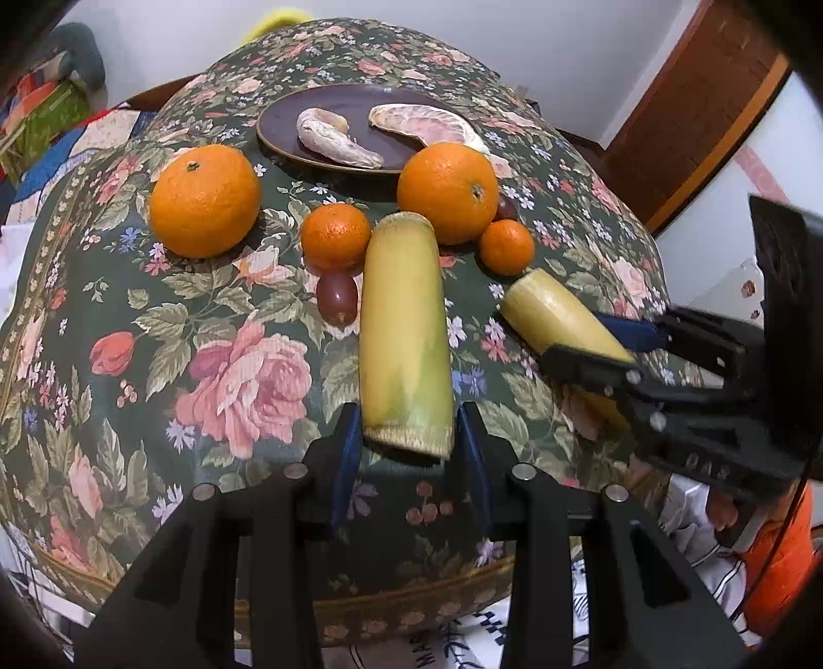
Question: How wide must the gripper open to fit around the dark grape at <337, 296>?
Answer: 1.9 centimetres.

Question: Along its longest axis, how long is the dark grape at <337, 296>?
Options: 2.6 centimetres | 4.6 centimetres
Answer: 2.6 centimetres

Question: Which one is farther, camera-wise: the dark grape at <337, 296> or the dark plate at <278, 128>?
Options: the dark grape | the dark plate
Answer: the dark plate

